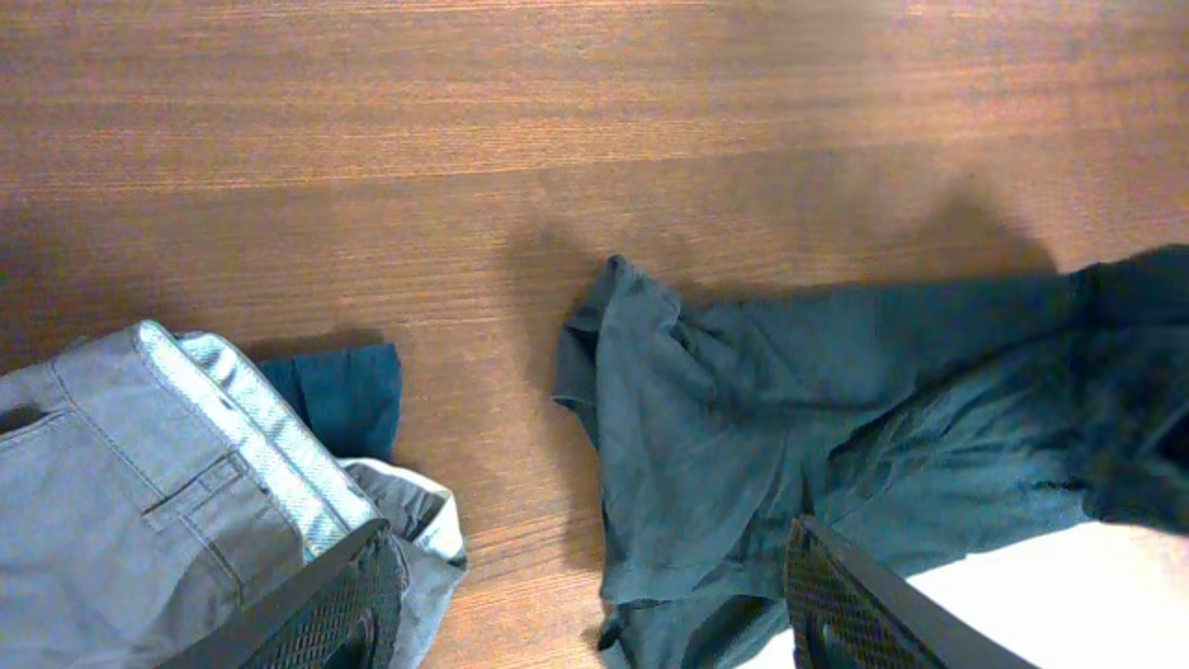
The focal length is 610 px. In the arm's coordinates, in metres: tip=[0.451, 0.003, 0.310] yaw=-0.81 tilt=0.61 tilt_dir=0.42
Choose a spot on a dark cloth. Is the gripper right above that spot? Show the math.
Dark cloth: pixel (340, 383)
Spot straight below the gripper: (482, 439)
Offset right in the image: about -0.088 m
Offset up in the image: about 0.034 m
Image right, in the arm's axes = (cos(yaw), sin(yaw)) = (cos(-0.81), sin(-0.81)) = (0.689, -0.724)
Image up, in the arm's axes = (-sin(yaw), cos(yaw)) = (0.724, 0.689)
Move = offset right * image right + offset up * image up = -0.088 * (0.689, -0.724) + 0.034 * (0.724, 0.689) = (-0.036, 0.087) m
Goal = tip + move = (0.451, 0.003) + (-0.036, 0.087) = (0.415, 0.090) m
Distance to move = sqrt((-0.036)^2 + 0.087^2) = 0.094 m
Lined up (within 0.02 m)? 0.094 >= 0.02, so no
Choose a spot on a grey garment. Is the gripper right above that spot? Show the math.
Grey garment: pixel (179, 493)
Spot straight below the gripper: (482, 439)
Offset right in the image: about -0.147 m
Offset up in the image: about -0.022 m
Image right, in the arm's axes = (cos(yaw), sin(yaw)) = (cos(-0.81), sin(-0.81)) = (0.689, -0.724)
Image up, in the arm's axes = (-sin(yaw), cos(yaw)) = (0.724, 0.689)
Move = offset right * image right + offset up * image up = -0.147 * (0.689, -0.724) + (-0.022) * (0.724, 0.689) = (-0.117, 0.091) m
Goal = tip + move = (0.451, 0.003) + (-0.117, 0.091) = (0.334, 0.094) m
Distance to move = sqrt((-0.117)^2 + 0.091^2) = 0.148 m
Lined up (within 0.02 m)? 0.148 >= 0.02, so no
